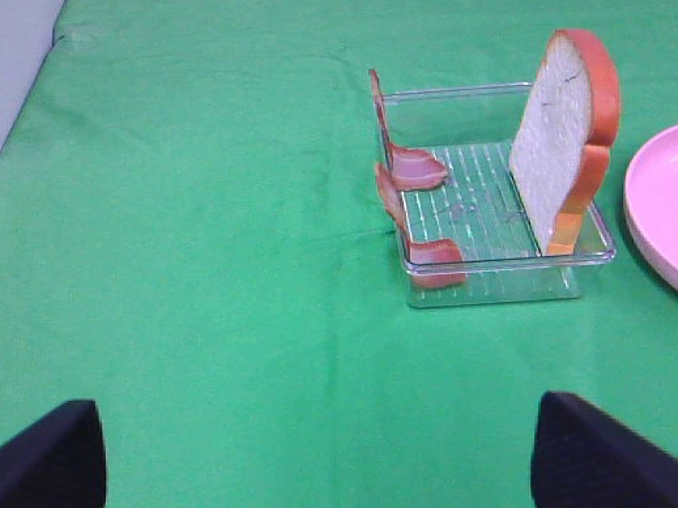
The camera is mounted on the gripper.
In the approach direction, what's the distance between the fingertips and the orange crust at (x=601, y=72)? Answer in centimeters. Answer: 29.4 cm.
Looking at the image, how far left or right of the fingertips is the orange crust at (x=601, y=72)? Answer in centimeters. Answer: 17.2 cm right.
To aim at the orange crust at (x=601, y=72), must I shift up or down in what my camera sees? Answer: Up.
